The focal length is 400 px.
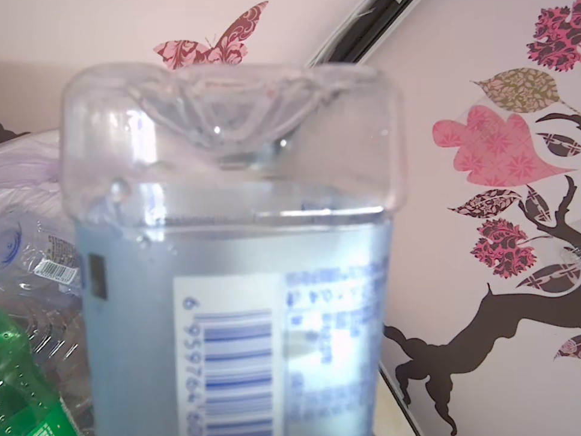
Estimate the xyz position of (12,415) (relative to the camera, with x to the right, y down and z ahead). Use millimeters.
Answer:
(-158, 105, 207)

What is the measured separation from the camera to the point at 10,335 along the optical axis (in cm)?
21.9

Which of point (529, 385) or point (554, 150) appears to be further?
point (529, 385)

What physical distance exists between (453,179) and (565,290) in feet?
0.72

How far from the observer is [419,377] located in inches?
32.83

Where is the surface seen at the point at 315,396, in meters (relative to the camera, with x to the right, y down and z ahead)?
(0.003, 0.026, 0.064)

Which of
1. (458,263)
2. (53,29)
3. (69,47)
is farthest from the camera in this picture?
(458,263)

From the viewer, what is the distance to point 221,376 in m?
0.06

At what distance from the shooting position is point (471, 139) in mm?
713

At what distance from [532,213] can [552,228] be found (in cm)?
3.3

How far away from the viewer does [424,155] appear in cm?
76.1

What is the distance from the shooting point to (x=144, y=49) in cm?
49.2

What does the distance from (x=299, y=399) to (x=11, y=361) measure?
232 mm

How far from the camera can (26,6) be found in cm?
35.1

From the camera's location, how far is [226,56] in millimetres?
613

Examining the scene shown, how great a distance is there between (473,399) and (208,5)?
75.3 centimetres

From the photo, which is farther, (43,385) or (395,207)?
(43,385)

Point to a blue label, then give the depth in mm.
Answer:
[234, 304], 57 mm
